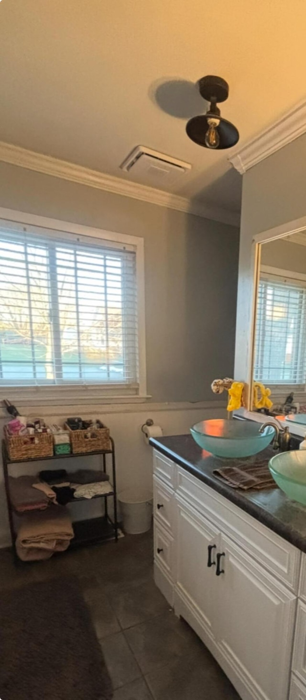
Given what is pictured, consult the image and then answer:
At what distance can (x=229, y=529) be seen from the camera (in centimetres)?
112

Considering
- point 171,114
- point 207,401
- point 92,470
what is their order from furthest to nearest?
point 207,401 → point 92,470 → point 171,114

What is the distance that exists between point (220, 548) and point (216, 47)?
1818 mm

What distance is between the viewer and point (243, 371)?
1.83m

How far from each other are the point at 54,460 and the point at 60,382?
53 cm

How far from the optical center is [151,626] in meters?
1.49

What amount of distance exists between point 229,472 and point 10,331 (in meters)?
1.49

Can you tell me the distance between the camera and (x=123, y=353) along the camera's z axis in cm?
228

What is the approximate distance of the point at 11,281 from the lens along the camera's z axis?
1.91 meters

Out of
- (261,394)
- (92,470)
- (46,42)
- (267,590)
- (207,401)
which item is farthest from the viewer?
(207,401)

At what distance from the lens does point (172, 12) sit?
3.33ft

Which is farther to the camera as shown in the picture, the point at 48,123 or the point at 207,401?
the point at 207,401

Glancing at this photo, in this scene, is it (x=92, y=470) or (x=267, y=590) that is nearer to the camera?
(x=267, y=590)

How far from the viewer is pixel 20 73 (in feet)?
4.19

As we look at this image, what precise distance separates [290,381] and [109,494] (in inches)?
51.6

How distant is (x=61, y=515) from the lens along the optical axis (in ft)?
6.34

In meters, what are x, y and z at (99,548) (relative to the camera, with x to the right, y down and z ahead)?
(-0.35, 1.29, 2.04)

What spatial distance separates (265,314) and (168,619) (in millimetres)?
1618

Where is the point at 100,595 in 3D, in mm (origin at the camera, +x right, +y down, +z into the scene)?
(-279, 1306, 1673)

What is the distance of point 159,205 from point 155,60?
3.68ft

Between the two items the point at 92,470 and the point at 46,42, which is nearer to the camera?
the point at 46,42

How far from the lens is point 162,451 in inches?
61.2

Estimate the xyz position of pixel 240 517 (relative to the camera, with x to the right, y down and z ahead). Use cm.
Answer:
(30, 57, 107)
